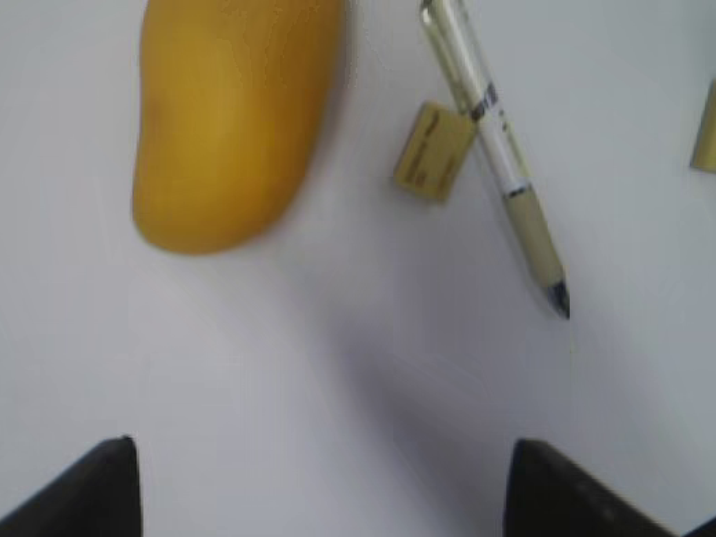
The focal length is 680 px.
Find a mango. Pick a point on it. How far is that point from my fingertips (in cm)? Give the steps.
Where the fingertips would meet: at (317, 487), depth ≈ 12.0 cm
Mango: at (239, 72), depth ≈ 20.7 cm
Ahead = object depth − fingertip depth = 20.7 − 12.0 = 8.7 cm
Right of the fingertips ≈ -2.2 cm
Down from the fingertips ≈ -10.3 cm
Straight-line distance = √(ahead² + right² + down²) = √(8.7² + (-2.2)² + (-10.3)²) = 13.7 cm
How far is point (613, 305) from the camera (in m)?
0.269
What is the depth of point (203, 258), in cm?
27.0
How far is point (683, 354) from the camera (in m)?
0.273
